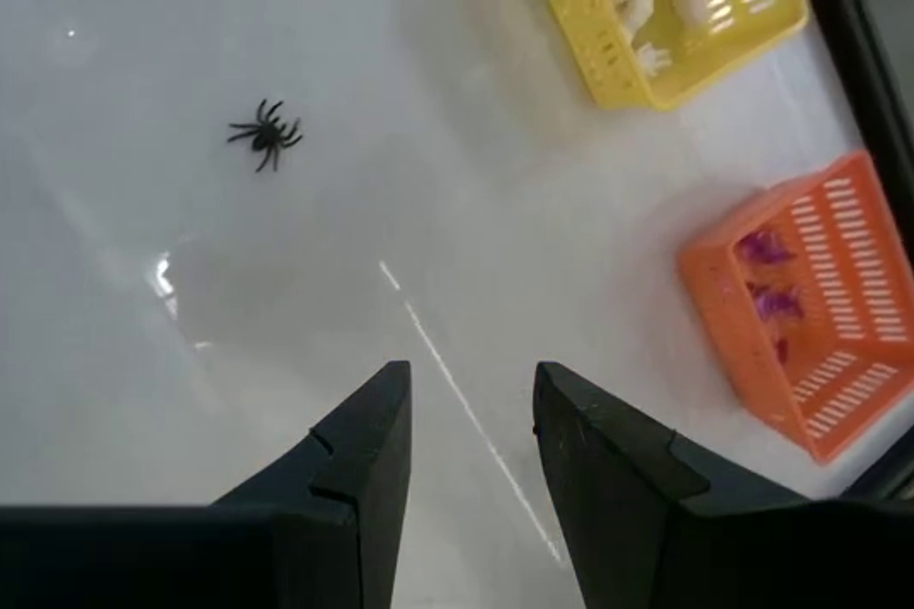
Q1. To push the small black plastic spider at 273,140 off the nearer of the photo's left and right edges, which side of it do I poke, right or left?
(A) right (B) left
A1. A

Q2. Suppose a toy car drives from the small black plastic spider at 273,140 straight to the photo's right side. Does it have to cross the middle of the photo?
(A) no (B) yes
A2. B

